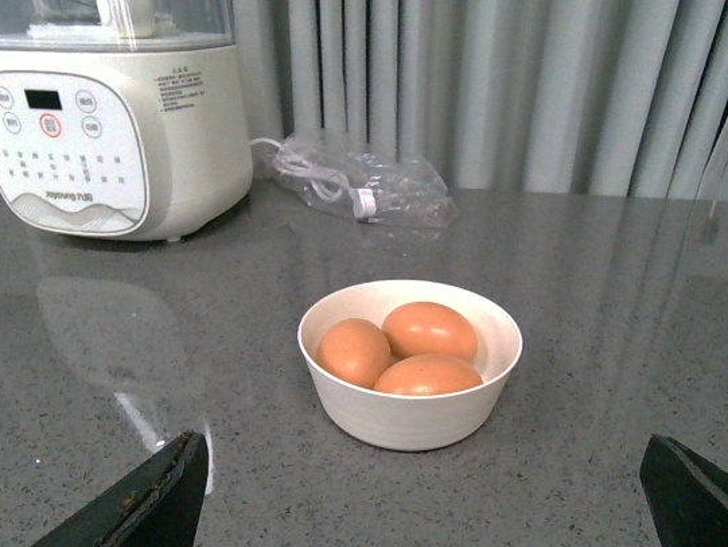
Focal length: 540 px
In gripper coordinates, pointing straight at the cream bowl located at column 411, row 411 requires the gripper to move down.
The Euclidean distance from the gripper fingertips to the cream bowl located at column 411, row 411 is 14.4 centimeters.
